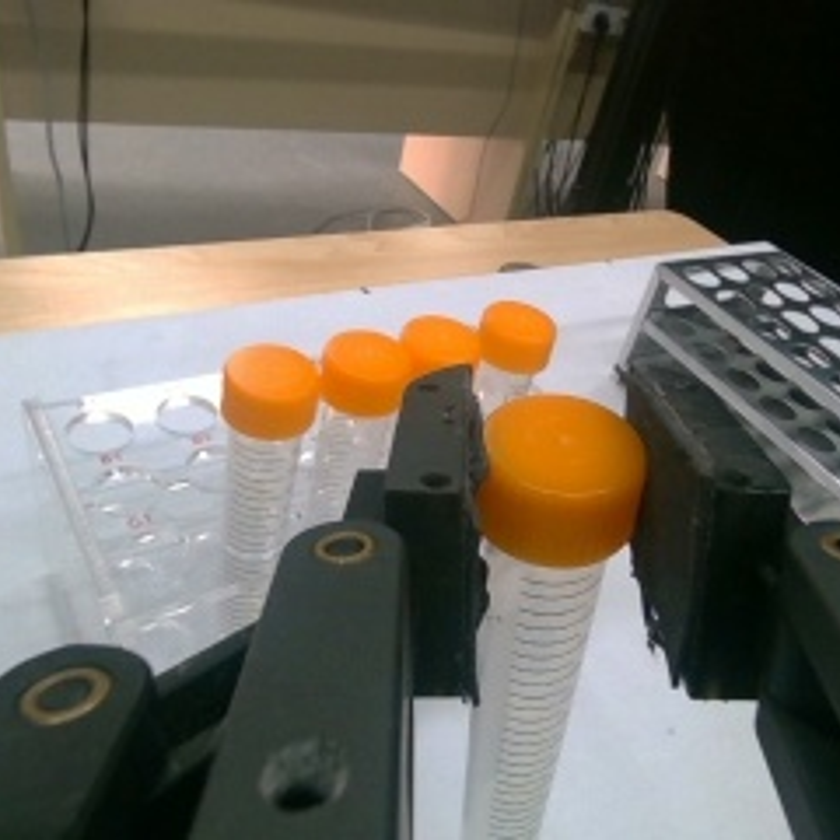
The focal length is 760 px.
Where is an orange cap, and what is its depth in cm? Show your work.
Pixel: (267, 390)
Edge pixels: (269, 344), (269, 439)
Apparent size = 439 - 344 = 95 px
Actual size ≈ 2.1 cm
Depth = focal length × actual size / apparent size = 760 × 2.1 / 95 = 16.8 cm
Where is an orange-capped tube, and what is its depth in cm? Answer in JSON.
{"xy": [439, 341], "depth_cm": 18.8}
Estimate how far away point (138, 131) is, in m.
2.205
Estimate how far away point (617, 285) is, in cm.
51.8
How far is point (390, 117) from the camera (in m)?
1.630
